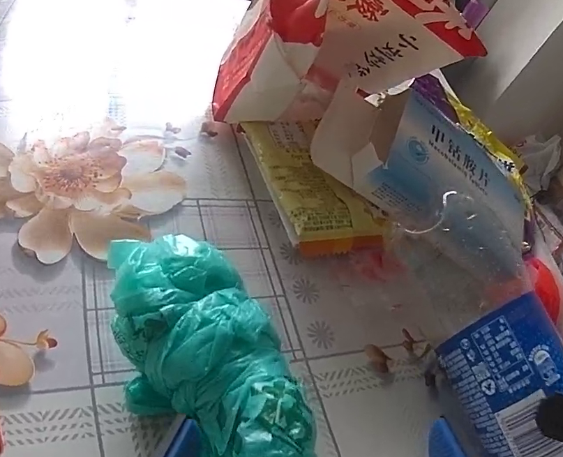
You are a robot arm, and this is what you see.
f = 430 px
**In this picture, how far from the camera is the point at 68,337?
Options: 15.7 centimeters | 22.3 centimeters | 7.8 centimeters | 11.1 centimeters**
15.7 centimeters

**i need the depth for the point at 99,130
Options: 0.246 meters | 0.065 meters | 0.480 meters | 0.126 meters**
0.246 meters

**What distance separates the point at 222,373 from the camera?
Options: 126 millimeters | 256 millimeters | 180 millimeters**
126 millimeters

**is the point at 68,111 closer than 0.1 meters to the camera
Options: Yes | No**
No

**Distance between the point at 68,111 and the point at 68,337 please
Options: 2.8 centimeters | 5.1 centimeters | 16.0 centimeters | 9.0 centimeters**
16.0 centimeters

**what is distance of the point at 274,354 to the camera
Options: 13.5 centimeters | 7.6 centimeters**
13.5 centimeters

